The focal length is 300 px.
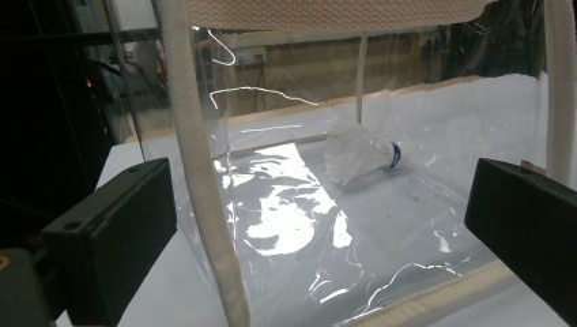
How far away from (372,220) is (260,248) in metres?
0.090

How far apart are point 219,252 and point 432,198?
20.1 centimetres

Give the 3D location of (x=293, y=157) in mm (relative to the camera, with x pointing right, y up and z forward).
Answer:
(7, 6, 339)

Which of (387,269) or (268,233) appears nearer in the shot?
(387,269)

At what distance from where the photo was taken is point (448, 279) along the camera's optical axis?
0.177 metres

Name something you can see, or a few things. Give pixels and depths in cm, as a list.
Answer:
- white feathered shuttlecock [358, 156]: 32.1 cm

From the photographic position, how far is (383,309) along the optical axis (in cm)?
15.5

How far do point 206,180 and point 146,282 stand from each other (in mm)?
121

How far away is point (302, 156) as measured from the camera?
34.0 centimetres

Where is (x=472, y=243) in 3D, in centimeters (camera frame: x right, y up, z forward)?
(12.8, -5.6, 20.2)

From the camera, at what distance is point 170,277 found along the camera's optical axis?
0.194 m

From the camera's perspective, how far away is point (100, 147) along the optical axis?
96.6 centimetres

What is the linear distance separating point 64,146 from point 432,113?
3.221 feet

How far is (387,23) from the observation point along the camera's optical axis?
4.67 inches

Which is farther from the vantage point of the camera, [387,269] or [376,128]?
[376,128]

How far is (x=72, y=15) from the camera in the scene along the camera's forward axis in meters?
0.863

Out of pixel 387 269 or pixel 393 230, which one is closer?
pixel 387 269

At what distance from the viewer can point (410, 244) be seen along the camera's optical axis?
0.673 ft
